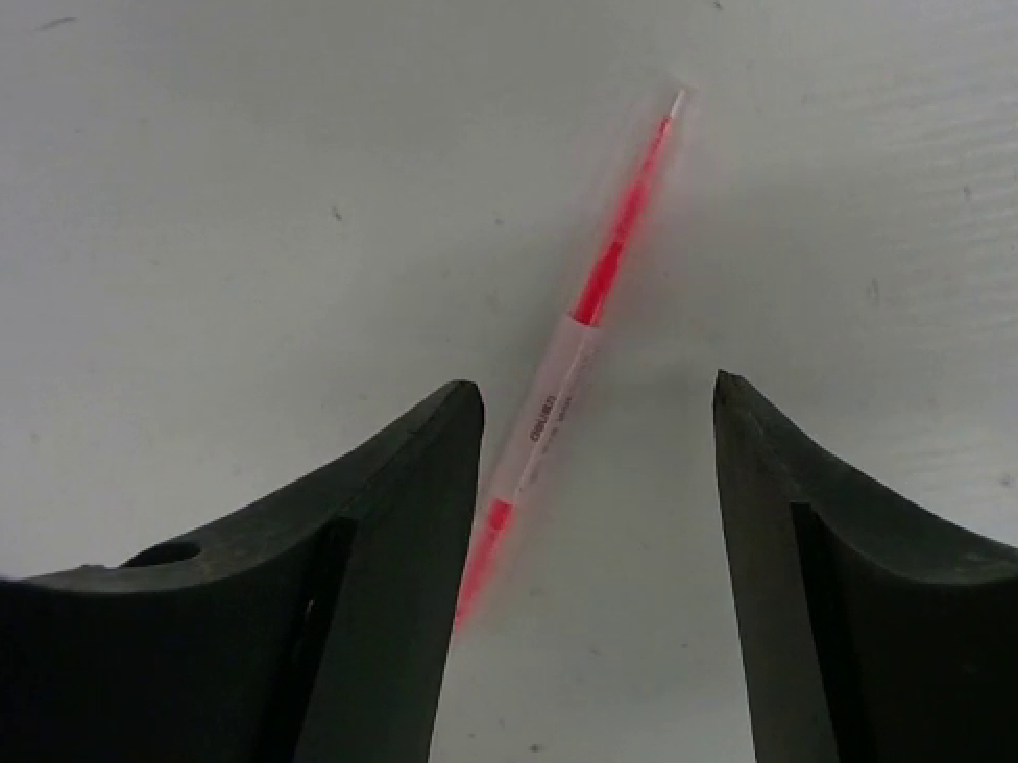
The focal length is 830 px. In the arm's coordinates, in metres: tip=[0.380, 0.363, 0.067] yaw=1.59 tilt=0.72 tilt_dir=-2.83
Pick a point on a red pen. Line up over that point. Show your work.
Red pen: at (572, 345)
Where the gripper would land: (642, 345)
Error right in the picture ≈ -0.016 m
Error up in the picture ≈ -0.001 m
Picture right, in the arm's axes = (cos(yaw), sin(yaw)) = (cos(1.59), sin(1.59)) = (-0.019, 1.000)
Picture up, in the arm's axes = (-sin(yaw), cos(yaw)) = (-1.000, -0.019)
Move = error right × picture right + error up × picture up = -0.016 × (-0.019, 1.000) + (-0.001) × (-1.000, -0.019) = (0.001, -0.016) m
Target = tip + move = (0.380, 0.363) + (0.001, -0.016) = (0.381, 0.347) m
Distance to move = √(0.001² + (-0.016)²) = 0.016 m
Lined up already (within 0.02 m)? 0.016 < 0.02, so yes
